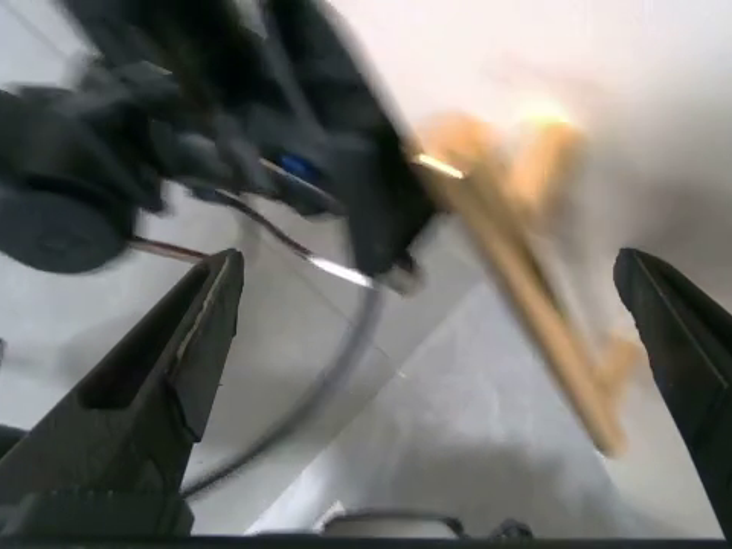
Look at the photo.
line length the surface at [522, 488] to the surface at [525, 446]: 0.06 m
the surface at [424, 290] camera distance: 0.87 m
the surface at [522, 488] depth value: 0.71 m
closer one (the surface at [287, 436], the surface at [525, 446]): The surface at [525, 446]
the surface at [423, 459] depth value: 0.81 m
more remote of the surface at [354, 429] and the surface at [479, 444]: The surface at [354, 429]
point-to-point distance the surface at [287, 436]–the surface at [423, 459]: 0.23 m
